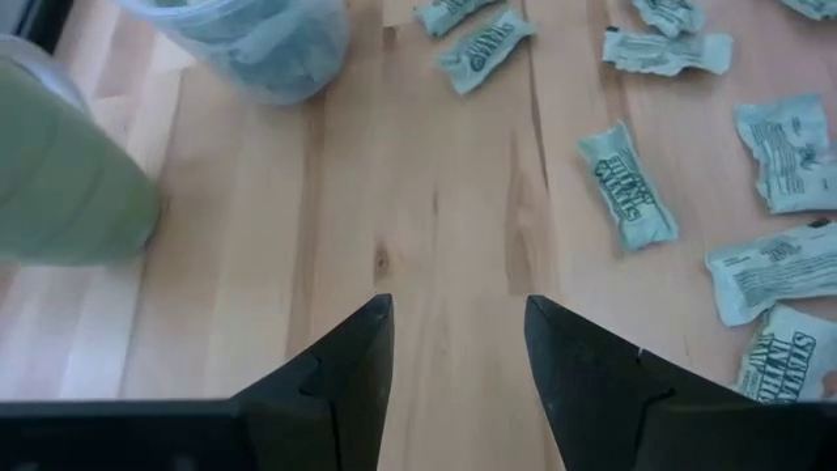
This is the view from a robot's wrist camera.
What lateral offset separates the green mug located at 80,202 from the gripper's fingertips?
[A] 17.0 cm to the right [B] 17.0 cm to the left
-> B
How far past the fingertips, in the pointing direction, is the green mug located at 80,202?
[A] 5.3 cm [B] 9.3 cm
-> B
